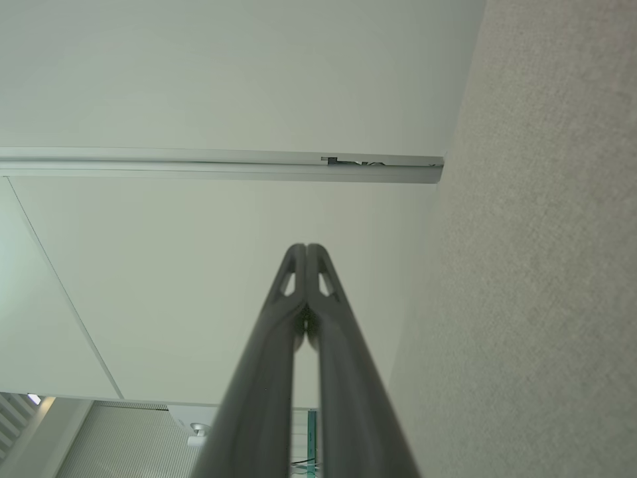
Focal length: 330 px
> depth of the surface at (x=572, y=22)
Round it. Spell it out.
Eighteen centimetres.
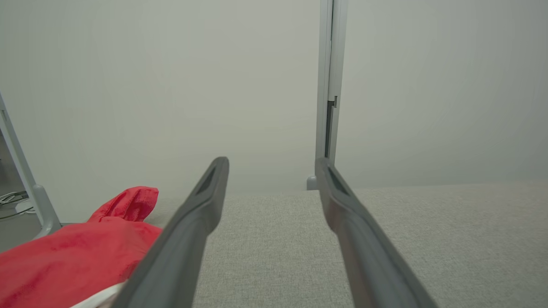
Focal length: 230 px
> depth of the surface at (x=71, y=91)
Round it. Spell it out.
Sixty-seven centimetres.
